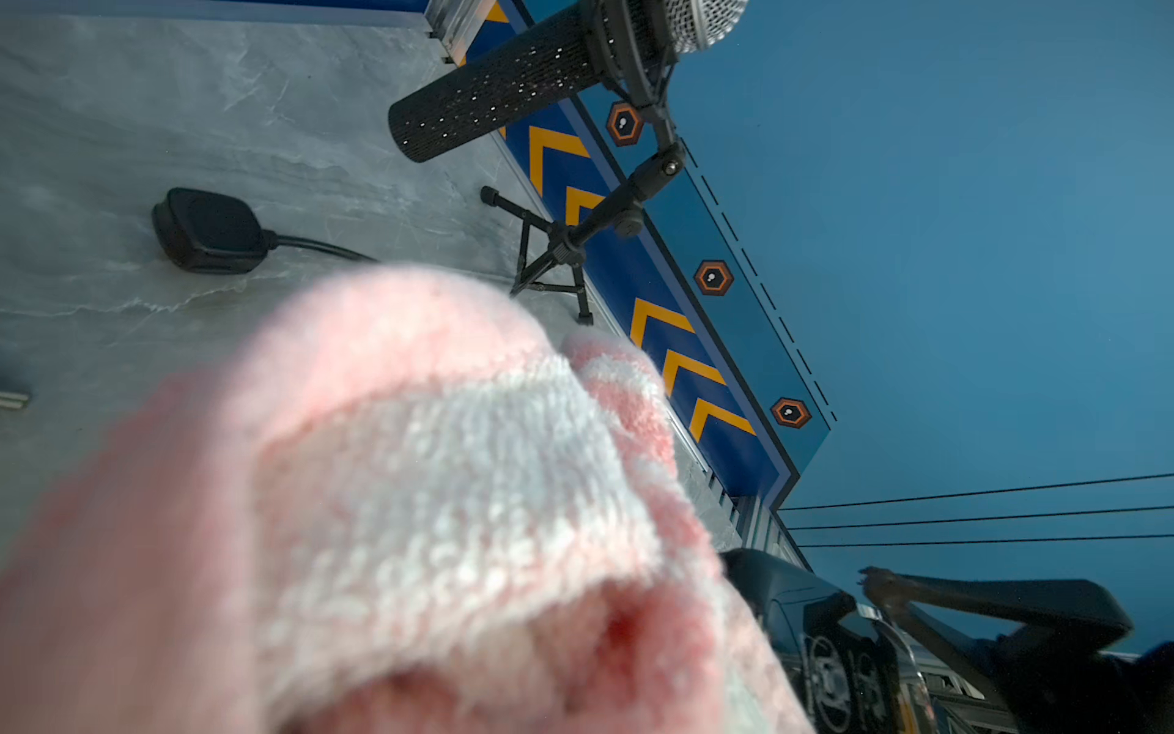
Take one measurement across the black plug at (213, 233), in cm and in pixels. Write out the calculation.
Physical size ≈ 4.4 cm
Edge pixels: (207, 273), (219, 194)
Size in pixels = √((219 − 207)² + (273 − 194)²) = 80 px
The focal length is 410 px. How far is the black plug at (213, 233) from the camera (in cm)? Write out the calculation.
Depth = focal length × physical size ÷ size in pixels = 410 × 4.4 ÷ 80 = 22.6 cm
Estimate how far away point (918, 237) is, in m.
0.387
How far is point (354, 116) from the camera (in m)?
0.359
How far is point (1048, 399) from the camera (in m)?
0.397
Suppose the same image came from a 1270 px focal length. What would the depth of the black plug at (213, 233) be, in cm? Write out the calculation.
Depth = focal length × physical size ÷ size in pixels = 1270 × 4.4 ÷ 80 = 69.8 cm
